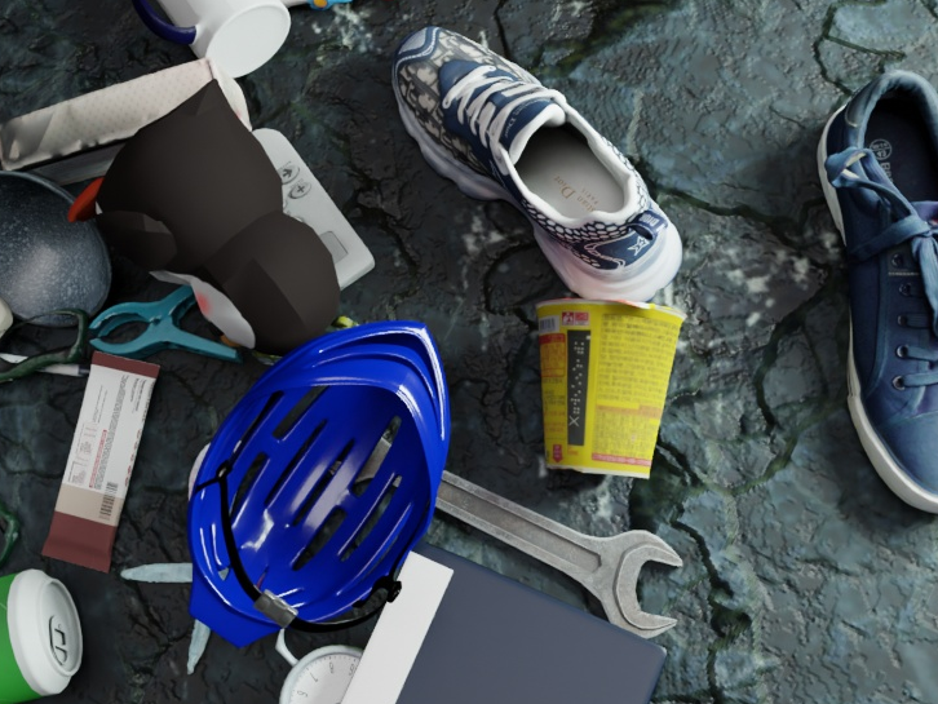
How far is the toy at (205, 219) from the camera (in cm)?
83.3
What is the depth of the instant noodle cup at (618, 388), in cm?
79.8
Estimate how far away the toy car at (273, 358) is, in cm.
87.8
